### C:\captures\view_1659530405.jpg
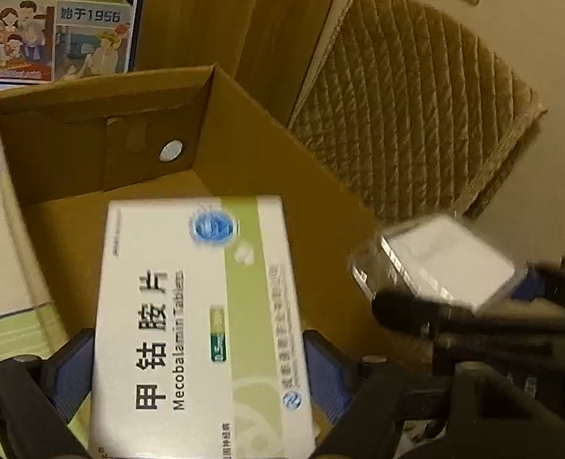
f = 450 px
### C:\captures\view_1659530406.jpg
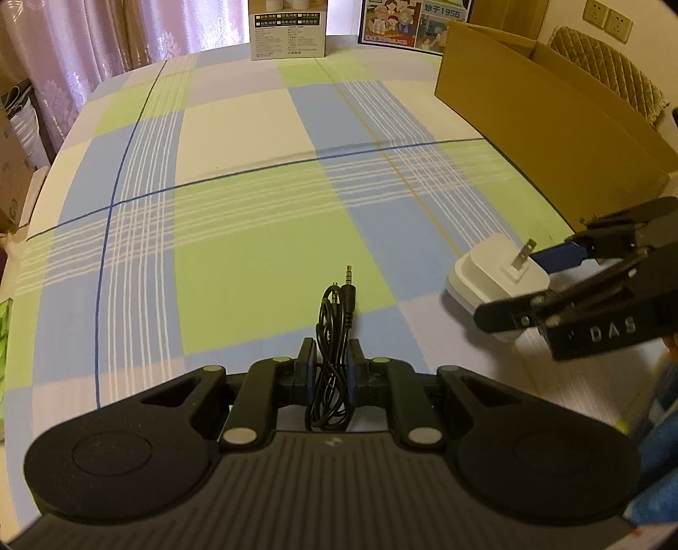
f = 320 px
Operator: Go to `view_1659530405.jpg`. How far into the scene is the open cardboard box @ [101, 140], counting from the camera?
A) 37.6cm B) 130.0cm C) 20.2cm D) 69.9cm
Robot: A)
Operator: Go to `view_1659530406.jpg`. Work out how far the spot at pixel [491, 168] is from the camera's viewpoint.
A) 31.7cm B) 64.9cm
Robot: A)
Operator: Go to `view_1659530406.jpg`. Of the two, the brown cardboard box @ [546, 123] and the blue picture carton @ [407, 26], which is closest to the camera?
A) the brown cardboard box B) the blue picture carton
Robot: A)
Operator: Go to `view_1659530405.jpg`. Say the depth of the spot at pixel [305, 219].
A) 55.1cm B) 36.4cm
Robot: B)
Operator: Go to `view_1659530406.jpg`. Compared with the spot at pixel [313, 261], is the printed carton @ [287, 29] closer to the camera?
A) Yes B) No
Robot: B)
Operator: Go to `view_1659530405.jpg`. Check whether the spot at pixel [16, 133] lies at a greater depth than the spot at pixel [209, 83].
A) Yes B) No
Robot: B)
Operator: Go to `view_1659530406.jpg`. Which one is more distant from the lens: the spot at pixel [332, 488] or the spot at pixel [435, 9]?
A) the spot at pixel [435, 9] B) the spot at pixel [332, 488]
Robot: A)
